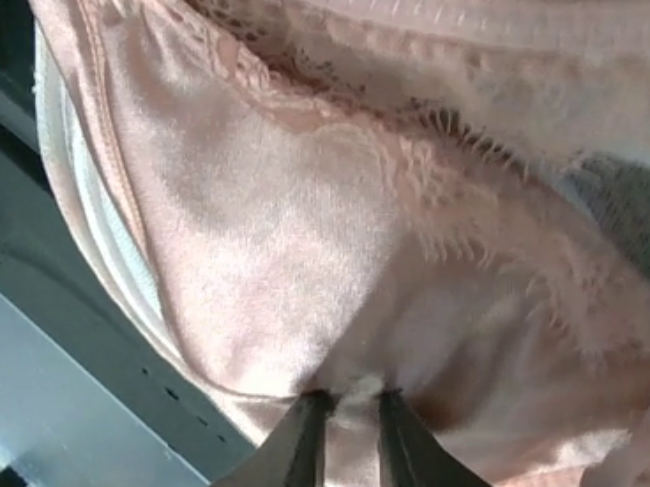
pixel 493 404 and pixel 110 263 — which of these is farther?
pixel 110 263

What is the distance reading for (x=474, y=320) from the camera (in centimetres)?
12.4

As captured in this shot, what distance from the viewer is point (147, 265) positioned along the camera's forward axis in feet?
0.56

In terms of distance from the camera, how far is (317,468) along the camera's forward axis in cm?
10.6

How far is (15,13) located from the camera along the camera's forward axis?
0.759 ft

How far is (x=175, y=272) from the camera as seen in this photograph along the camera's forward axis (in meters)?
0.15

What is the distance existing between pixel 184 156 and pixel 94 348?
233 mm

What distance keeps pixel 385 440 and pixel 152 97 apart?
81 millimetres

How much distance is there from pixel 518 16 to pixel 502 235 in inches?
1.38

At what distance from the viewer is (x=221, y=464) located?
1.075 ft

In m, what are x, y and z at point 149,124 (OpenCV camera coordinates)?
(-0.035, -0.024, 0.144)

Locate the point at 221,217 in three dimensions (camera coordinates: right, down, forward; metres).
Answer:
(-0.020, -0.005, 0.141)

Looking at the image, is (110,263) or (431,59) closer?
(431,59)

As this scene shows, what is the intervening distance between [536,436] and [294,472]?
2.20 inches

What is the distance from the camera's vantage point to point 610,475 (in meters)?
0.12

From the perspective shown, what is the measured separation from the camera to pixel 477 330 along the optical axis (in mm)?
125

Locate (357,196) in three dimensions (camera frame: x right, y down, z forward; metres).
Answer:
(0.006, -0.008, 0.125)

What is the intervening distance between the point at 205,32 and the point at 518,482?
0.11 metres

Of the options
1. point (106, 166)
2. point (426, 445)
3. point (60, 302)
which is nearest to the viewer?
point (426, 445)

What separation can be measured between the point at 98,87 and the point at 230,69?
33 mm

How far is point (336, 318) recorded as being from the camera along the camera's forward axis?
130mm

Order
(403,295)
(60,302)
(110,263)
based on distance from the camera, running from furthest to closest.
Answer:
(60,302), (110,263), (403,295)

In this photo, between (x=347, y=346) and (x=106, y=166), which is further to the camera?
(x=106, y=166)
